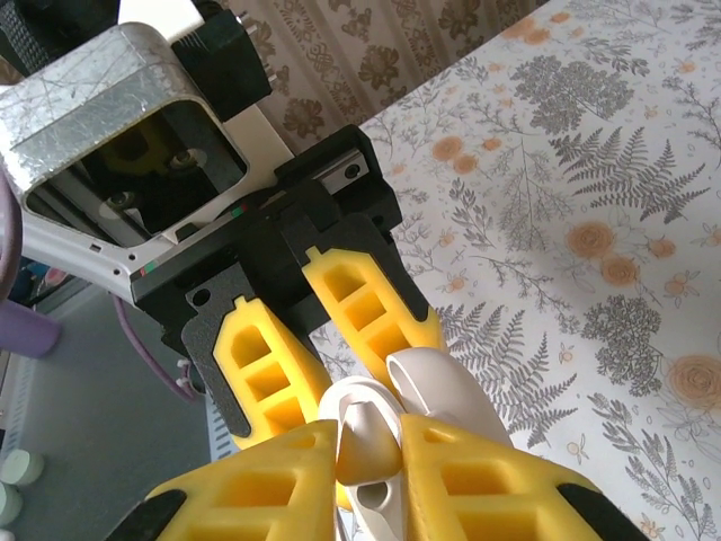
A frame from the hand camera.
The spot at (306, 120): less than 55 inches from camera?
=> Yes.
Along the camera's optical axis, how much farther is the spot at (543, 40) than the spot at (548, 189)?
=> 4.5 inches.
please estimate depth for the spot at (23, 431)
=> 25.8 inches.
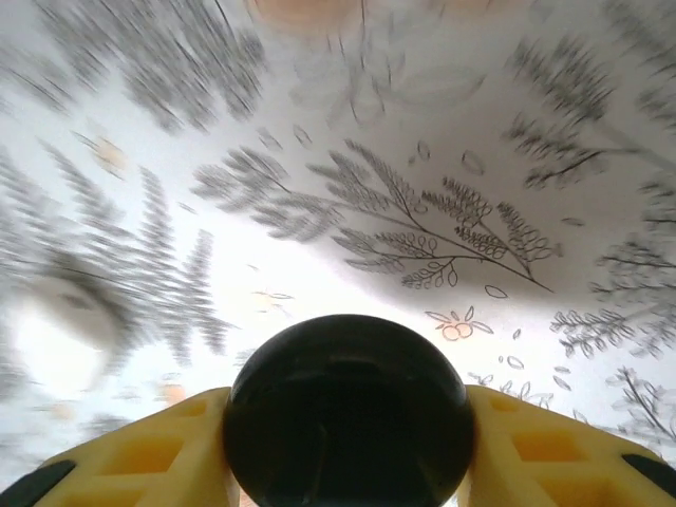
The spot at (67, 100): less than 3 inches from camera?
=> No.
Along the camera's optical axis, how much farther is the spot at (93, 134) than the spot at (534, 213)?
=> 1.3 inches.
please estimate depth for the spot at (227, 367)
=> 6.2 inches.
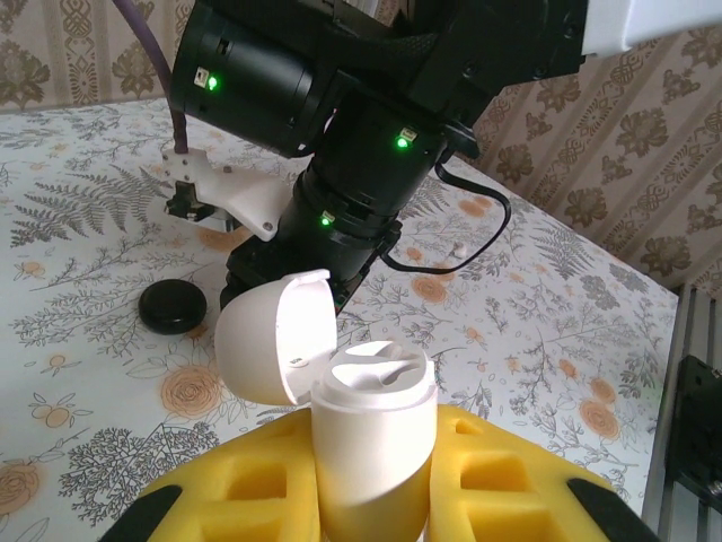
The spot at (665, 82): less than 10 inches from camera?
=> No.
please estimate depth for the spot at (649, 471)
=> 15.0 inches.
